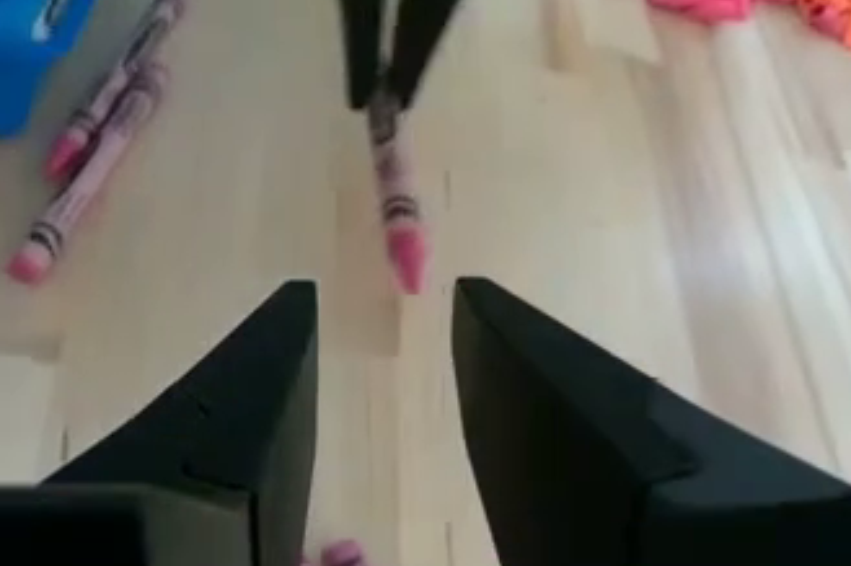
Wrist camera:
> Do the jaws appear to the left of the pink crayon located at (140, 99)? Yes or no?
no
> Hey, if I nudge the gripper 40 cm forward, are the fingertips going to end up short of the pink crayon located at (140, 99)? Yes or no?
no
